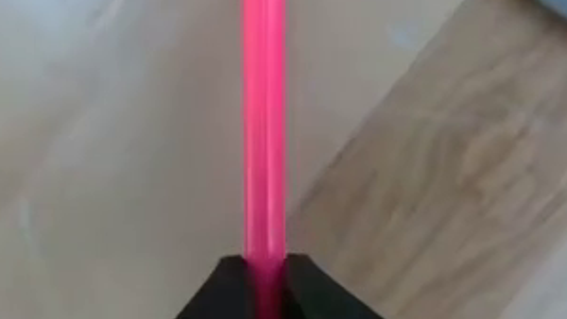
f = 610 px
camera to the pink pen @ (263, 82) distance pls 4.3 in
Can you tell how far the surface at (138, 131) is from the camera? 4.5 in
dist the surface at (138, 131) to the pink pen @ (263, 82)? 1.0 in
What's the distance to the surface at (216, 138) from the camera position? 4.6 in
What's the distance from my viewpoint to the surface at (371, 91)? 4.7 in
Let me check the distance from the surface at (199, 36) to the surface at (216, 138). 0.8 in
